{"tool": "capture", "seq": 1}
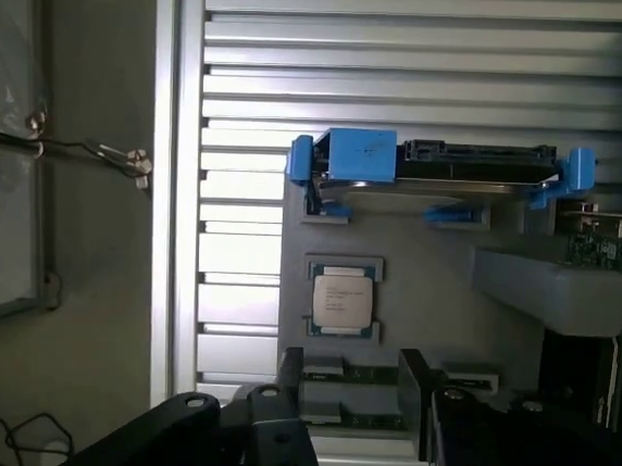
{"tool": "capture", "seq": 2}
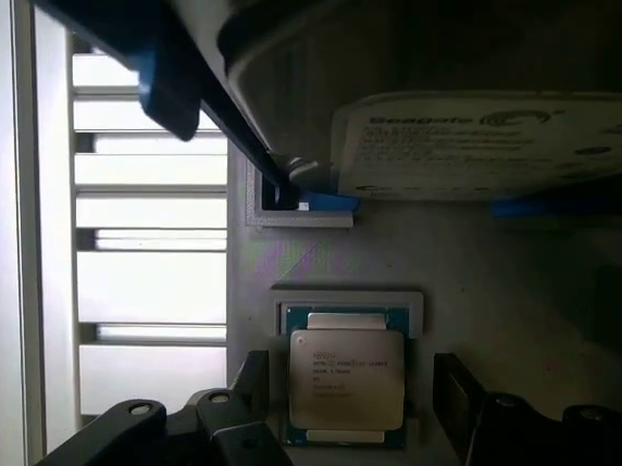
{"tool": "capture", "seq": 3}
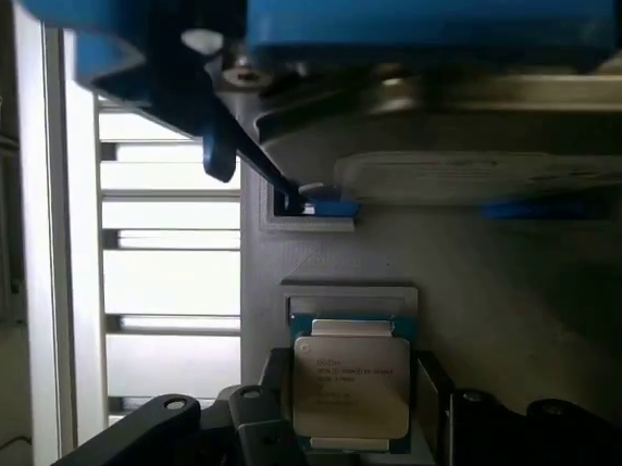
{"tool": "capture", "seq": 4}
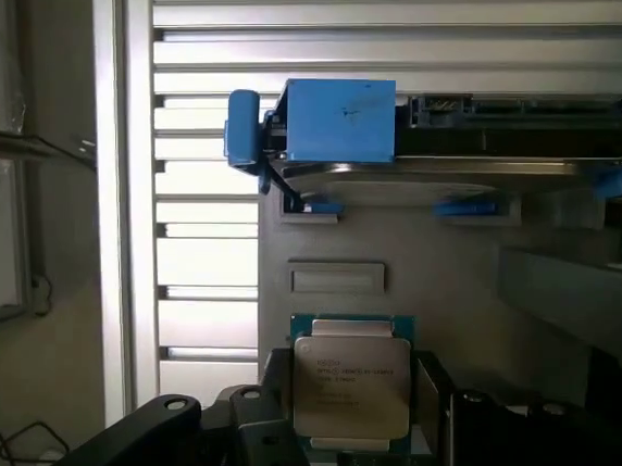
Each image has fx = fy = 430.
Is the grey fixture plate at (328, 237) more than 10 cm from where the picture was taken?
Yes.
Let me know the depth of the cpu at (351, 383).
The cpu at (351, 383) sits about 13.6 cm away.
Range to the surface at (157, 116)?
Around 26.5 cm.
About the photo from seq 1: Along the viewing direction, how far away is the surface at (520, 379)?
It's about 31.3 cm away.
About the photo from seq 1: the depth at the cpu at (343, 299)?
30.6 cm or so.
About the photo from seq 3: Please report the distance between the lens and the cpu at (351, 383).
It's 13.8 cm away.
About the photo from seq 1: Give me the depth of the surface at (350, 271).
I'd estimate 30.9 cm.
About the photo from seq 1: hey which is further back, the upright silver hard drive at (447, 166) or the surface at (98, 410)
Probably the surface at (98, 410).
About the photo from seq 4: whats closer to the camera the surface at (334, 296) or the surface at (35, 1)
The nearer one is the surface at (334, 296).
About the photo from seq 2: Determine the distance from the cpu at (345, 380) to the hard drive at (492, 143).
Looks like 11.1 cm.
